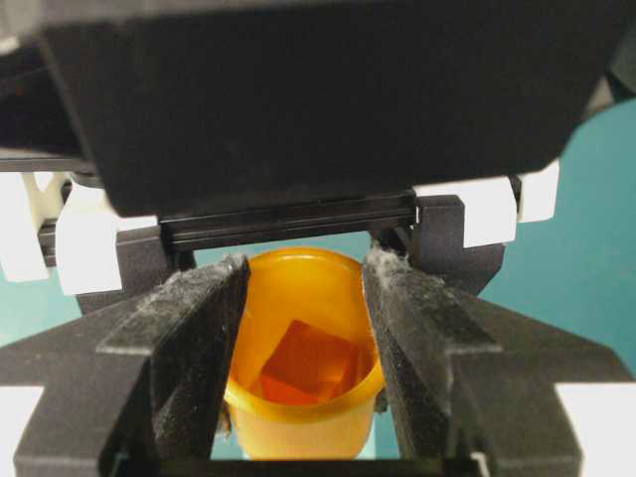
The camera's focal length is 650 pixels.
Operator: Work out how far the point at [352, 219] is from the camera's viewpoint. I need it in inches. Digits only.
Robot: 6.8
Operator: The point at [32, 386] — depth (inches)? Digits only.
Robot: 3.2
Operator: Measure the point at [574, 415] to the point at [352, 219], straight line. I need it in inches. Digits only.
Robot: 3.9
Operator: Where along the depth axis is the point at [553, 338], counting from the camera (inches)? Digits only.
Robot: 3.8
